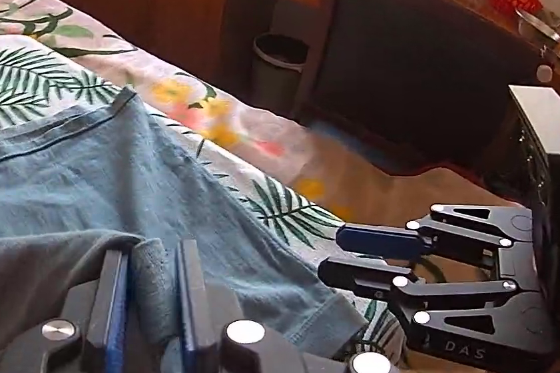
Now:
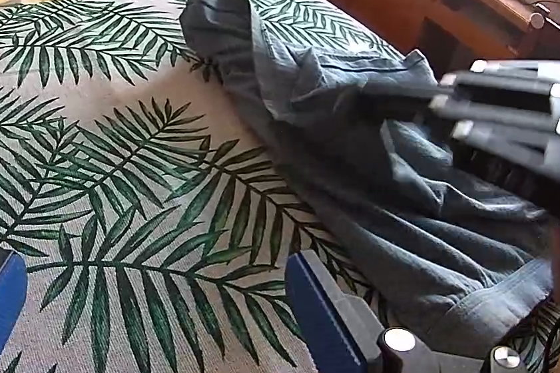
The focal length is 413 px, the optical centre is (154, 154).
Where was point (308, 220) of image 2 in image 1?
out of view
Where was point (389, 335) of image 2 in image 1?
on the gripper
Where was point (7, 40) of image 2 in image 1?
out of view
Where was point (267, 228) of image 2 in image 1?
out of view
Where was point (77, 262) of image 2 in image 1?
out of view
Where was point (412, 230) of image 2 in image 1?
moved
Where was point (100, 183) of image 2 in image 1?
out of view
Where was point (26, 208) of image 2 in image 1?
out of view
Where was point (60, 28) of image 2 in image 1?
out of view
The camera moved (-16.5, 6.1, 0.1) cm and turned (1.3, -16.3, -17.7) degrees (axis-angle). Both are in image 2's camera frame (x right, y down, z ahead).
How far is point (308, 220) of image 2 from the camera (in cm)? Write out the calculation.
Same point in image 1: out of view, so can't triangulate
Estimated depth ≈ 20.6 cm
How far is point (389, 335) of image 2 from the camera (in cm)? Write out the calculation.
Same point in image 1: it moves with the camera, so can't triangulate
Estimated depth ≈ 6.7 cm
